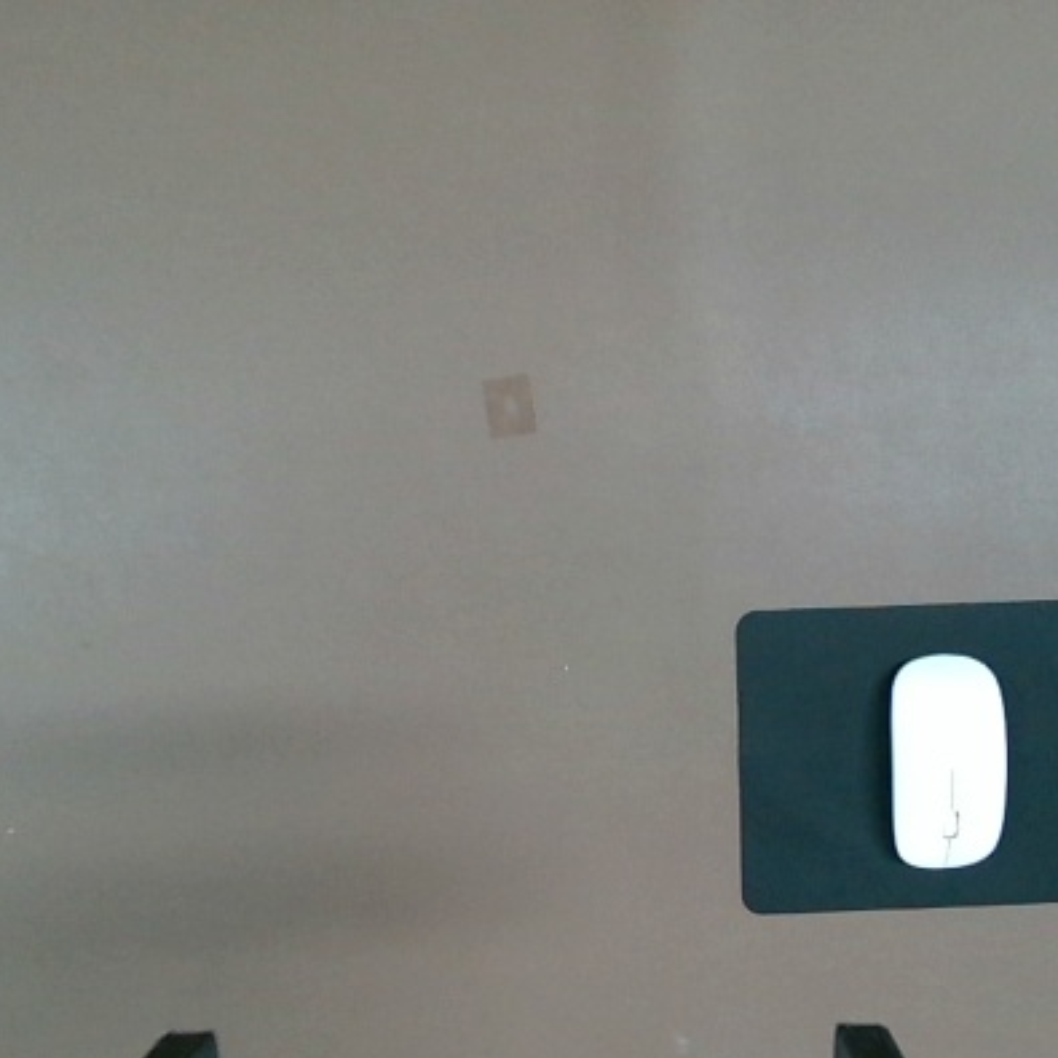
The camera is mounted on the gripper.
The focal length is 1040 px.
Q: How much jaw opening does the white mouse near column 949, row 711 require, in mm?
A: 58 mm.
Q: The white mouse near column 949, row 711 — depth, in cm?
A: 53.0 cm.
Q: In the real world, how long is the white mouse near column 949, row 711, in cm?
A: 11.0 cm.
